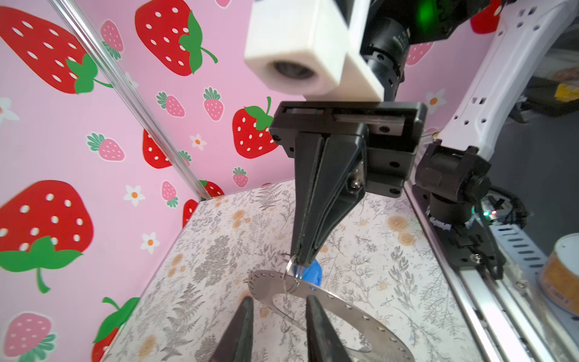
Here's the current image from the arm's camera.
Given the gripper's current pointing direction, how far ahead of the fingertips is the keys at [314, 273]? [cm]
5 centimeters

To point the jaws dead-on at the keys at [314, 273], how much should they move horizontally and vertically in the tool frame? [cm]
Right 3 centimeters / down 3 centimeters

